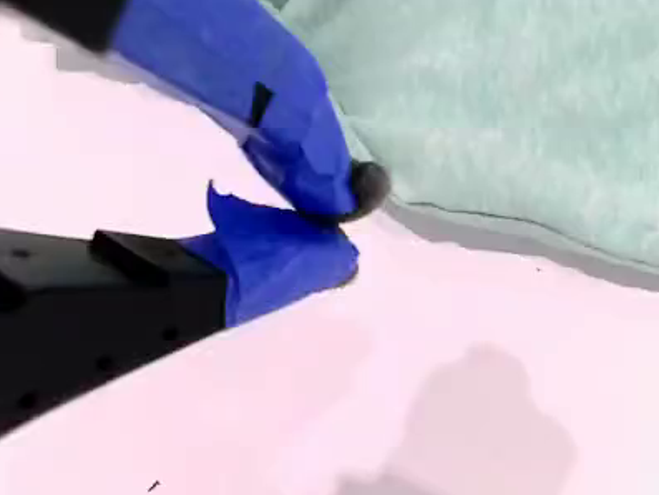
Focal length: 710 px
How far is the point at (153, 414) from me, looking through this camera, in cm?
approximately 22.4 centimeters
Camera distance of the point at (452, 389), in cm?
approximately 17.6 centimeters
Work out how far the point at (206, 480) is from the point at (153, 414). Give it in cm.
approximately 3.1 centimeters
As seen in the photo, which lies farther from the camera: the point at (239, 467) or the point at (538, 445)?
the point at (239, 467)
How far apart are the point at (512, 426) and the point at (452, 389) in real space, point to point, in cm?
approximately 1.9 centimeters
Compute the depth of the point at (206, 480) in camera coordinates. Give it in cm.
approximately 20.5 centimeters
